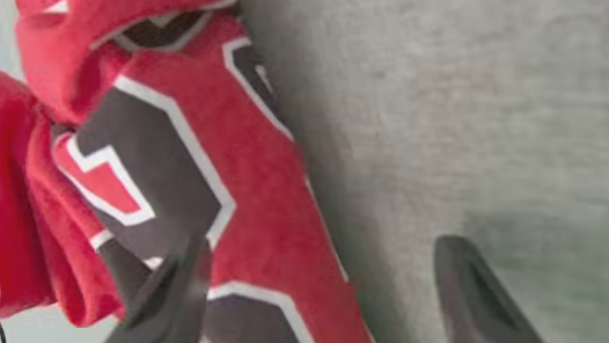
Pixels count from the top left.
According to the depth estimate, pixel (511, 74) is 9 centimetres from the camera.
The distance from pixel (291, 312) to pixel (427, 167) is 4 centimetres.
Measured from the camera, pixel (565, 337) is 10 centimetres away.
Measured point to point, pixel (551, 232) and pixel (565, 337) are 2 centimetres apart.
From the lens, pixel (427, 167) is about 11 centimetres away.
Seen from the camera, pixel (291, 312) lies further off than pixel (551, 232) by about 3 centimetres.
